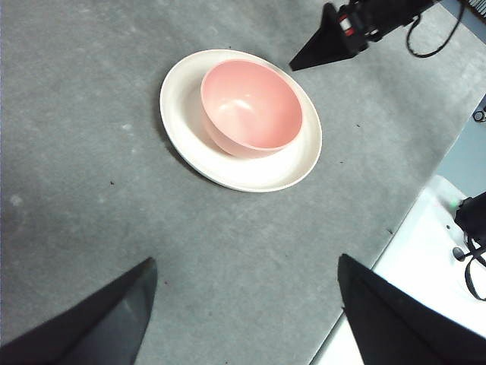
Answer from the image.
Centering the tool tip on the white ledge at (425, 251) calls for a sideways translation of 22.3 centimeters to the right.
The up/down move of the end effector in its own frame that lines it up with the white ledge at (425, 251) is 16.4 centimeters down.
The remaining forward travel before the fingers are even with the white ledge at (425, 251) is 27.6 centimeters.
